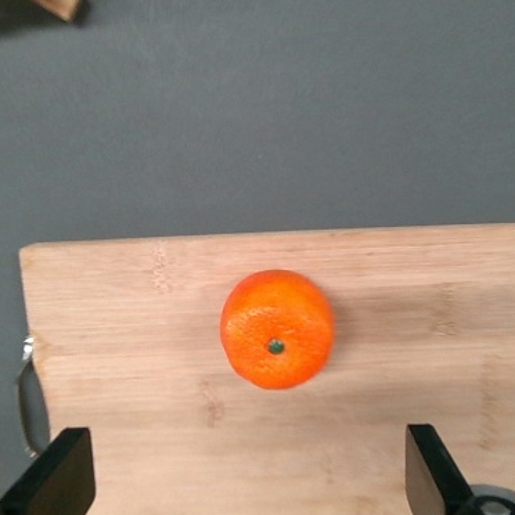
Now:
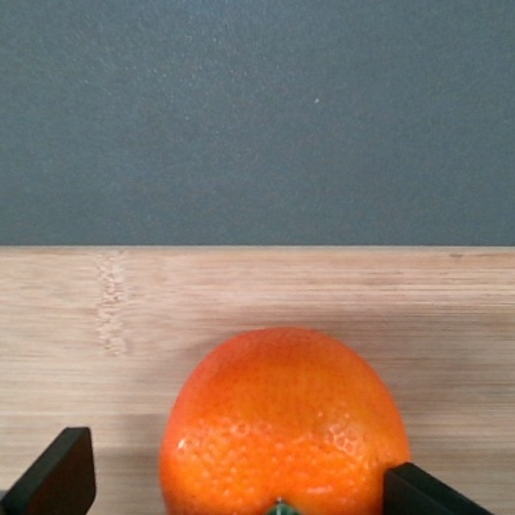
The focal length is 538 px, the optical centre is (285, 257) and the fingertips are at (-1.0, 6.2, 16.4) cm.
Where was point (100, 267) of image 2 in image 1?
[153, 249]
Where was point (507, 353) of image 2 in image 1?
[361, 283]
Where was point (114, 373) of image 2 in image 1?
[163, 302]
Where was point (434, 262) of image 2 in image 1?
[321, 238]
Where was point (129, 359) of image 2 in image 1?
[170, 295]
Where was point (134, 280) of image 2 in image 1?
[171, 254]
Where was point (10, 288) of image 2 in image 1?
[107, 262]
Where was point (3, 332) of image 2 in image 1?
[105, 285]
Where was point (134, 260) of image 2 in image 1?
[170, 244]
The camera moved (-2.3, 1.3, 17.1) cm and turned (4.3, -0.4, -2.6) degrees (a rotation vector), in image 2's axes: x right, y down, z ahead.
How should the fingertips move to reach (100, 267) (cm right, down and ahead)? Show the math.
Match in image 1: (153, 249)
Lens distortion: small
With the camera's turn undone = (153, 249) rotated by (-4.3, 0.4, 2.6) degrees = (156, 283)
Disparity in x = 156 - 100 = 56 px
Pixels from centre = 156 - 285 = -129 px
Depth = (focal length * move right - pixels from centre * move ahead) / disparity = (538 * (-2.3) - (-129) * 17.1) / 56 = (-1237.4 - (-2205.9)) / 56 = 968.5 / 56 = 17.3 cm
Right of the camera = (x - centre x) * depth / focal length = (100 - 285) * 17.3 / 538 = -5.9 cm
Down from the camera = (y - centre y) * depth / focal length = (267 - 257) * 17.3 / 538 = 0.3 cm
From the fingertips = (right, down, depth) - fingertips = (-5.9, 0.3, 17.3) - (-1.0, 6.2, 16.4) = (-4.9, -5.9, 0.9) cm
Would the fingertips close on that exact spot? no
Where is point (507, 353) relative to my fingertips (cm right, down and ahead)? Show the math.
Match in image 1: (361, 283)
Lens distortion: small
With the camera's turn undone = (361, 283) rotated by (-4.3, 0.4, 2.6) degrees = (363, 327)
Disparity in x = 363 - 507 = -144 px
Pixels from centre = 363 - 285 = 78 px
Depth = (focal length * move right - pixels from centre * move ahead) / disparity = (538 * (-2.3) - 78 * 17.1) / (-144) = (-1237.4 - 1333.8) / (-144) = -2571.2 / (-144) = 17.9 cm
Right of the camera = (x - centre x) * depth / focal length = (507 - 285) * 17.9 / 538 = 7.4 cm
Down from the camera = (y - centre y) * depth / focal length = (353 - 257) * 17.9 / 538 = 3.2 cm
From the fingertips = (right, down, depth) - fingertips = (7.4, 3.2, 17.9) - (-1.0, 6.2, 16.4) = (8.4, -3.0, 1.5) cm
Would the fingertips close on that exact spot? no
